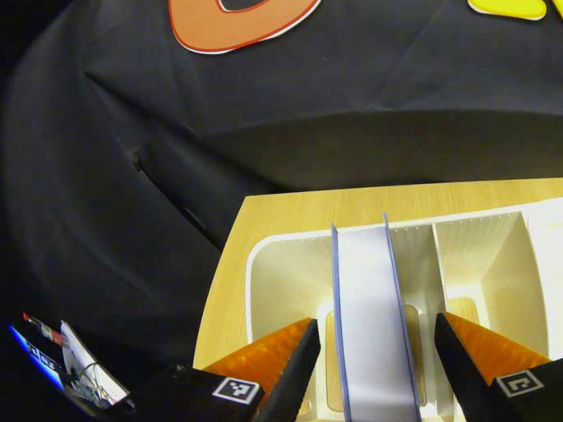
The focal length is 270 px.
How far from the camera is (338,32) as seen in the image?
25.3cm

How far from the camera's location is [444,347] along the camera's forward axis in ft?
0.338

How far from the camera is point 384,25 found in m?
0.225

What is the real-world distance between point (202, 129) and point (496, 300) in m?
0.547

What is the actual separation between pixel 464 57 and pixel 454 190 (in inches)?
10.36

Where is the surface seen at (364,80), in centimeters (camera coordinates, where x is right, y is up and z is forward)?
(9.6, 19.8, 29.3)

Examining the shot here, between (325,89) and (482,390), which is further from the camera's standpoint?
(325,89)

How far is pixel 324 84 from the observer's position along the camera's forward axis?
0.318 m

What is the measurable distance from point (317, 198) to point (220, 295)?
27.9 centimetres

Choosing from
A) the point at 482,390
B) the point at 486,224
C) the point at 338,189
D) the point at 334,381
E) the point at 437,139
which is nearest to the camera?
the point at 482,390

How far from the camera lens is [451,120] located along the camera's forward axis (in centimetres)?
28.2

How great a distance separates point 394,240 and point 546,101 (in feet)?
1.074

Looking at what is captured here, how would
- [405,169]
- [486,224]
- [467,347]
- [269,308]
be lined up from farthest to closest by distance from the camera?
[405,169] → [269,308] → [486,224] → [467,347]

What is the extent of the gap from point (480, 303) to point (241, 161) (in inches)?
19.36

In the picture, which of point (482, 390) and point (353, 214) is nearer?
point (482, 390)

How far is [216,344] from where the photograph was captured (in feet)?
1.243

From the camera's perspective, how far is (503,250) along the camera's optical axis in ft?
0.599

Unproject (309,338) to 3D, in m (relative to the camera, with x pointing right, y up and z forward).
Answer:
(0.010, -0.079, 0.128)

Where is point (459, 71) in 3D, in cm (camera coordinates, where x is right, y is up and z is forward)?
(20.5, 21.0, 22.8)

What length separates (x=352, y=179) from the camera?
45.5 cm

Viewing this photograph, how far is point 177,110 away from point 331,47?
298 mm

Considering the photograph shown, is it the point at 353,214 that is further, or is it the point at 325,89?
the point at 353,214

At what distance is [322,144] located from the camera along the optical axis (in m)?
0.404
